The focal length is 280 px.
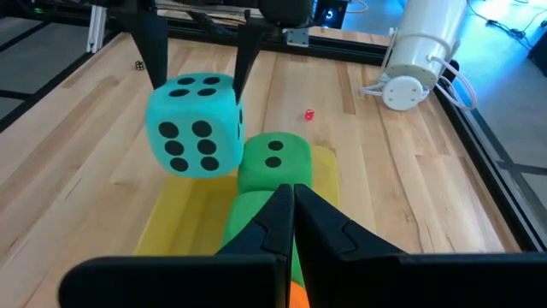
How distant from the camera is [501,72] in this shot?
2748 millimetres

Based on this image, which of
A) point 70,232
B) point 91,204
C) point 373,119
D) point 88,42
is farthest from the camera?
point 88,42

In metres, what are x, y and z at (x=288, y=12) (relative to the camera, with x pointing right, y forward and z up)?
(0.013, 0.214, 0.108)

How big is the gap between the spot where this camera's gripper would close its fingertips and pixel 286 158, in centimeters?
18.4

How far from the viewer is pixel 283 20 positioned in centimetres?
21.7

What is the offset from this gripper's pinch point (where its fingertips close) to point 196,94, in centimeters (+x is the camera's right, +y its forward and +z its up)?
(-7.5, 13.4, 7.0)

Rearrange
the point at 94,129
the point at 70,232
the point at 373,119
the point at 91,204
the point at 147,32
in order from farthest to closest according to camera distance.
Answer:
1. the point at 373,119
2. the point at 94,129
3. the point at 91,204
4. the point at 70,232
5. the point at 147,32

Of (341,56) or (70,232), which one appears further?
(341,56)

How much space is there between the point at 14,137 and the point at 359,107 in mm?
555

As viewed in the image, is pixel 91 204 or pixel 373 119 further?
pixel 373 119

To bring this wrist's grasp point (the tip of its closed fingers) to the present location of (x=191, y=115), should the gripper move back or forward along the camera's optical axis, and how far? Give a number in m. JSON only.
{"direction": "forward", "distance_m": 0.119}

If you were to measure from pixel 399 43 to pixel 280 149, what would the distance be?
365 millimetres

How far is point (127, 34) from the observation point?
0.652 meters

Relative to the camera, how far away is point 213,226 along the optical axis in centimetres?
33.2

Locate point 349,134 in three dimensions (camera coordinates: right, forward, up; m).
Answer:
(0.133, 0.473, 0.033)

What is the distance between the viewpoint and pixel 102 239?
0.309 meters

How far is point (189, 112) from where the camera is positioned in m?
0.227

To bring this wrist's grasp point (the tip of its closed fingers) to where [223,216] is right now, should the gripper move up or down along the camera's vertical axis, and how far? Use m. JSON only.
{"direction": "down", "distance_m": 0.057}

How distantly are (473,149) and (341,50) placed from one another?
0.348 m

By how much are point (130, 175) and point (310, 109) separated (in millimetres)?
316

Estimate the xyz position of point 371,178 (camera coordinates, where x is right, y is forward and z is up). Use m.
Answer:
(0.146, 0.408, -0.035)

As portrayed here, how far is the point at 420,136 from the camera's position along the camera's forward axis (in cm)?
48.7

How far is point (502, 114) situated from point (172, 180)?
274.1cm

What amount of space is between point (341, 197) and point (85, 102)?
1.449ft

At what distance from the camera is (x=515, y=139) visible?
2.016m

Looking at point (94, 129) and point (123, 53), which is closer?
point (94, 129)

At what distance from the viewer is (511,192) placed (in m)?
0.390
